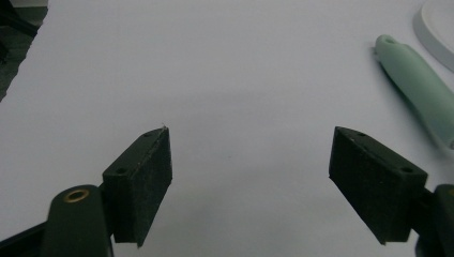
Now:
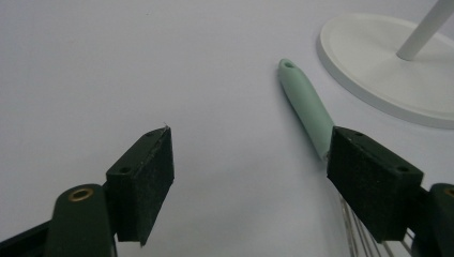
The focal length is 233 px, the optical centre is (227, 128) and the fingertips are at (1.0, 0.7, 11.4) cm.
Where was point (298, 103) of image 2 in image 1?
[407, 81]
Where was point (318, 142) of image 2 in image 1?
[438, 125]
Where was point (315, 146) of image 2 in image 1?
[430, 130]
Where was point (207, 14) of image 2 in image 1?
out of view
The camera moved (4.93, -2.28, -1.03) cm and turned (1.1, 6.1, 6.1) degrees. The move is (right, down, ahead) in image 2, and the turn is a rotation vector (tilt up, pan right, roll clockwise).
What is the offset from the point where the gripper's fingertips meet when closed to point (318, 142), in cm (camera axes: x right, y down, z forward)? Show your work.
Match in image 1: (438, 125)
Lens distortion: small
With the camera's turn undone = (438, 125) rotated by (-1.1, -6.1, -6.1) degrees = (395, 110)
Parallax in x = 395 - 318 = 77 px
Pixels from centre = 395 - 227 = 168 px
Depth = (focal length * move right - pixels from centre * move ahead) / parallax = (233 * 4.93 - 168 * (-1.03)) / 77 = (1148.69 - (-173.04)) / 77 = 1321.73 / 77 = 17.2 cm
Right of the camera = (x - centre x) * depth / focal length = (318 - 227) * 17.2 / 233 = 6.7 cm
Down from the camera = (y - centre y) * depth / focal length = (142 - 128) * 17.2 / 233 = 1.0 cm
Offset = (right, down, depth) - fingertips = (6.7, 1.0, 17.2) - (1.0, 0.7, 11.4) = (5.7, 0.3, 5.8) cm
Would the fingertips close on that exact spot? no
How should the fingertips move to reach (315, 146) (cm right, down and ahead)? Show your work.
Match in image 1: (430, 130)
Lens distortion: small
With the camera's turn undone = (430, 130) rotated by (-1.1, -6.1, -6.1) degrees = (389, 116)
Parallax in x = 389 - 315 = 74 px
Pixels from centre = 389 - 227 = 162 px
Depth = (focal length * move right - pixels from centre * move ahead) / parallax = (233 * 4.93 - 162 * (-1.03)) / 74 = (1148.69 - (-166.86)) / 74 = 1315.55 / 74 = 17.8 cm
Right of the camera = (x - centre x) * depth / focal length = (315 - 227) * 17.8 / 233 = 6.7 cm
Down from the camera = (y - centre y) * depth / focal length = (146 - 128) * 17.8 / 233 = 1.4 cm
Offset = (right, down, depth) - fingertips = (6.7, 1.4, 17.8) - (1.0, 0.7, 11.4) = (5.7, 0.7, 6.4) cm
Would the fingertips close on that exact spot? no
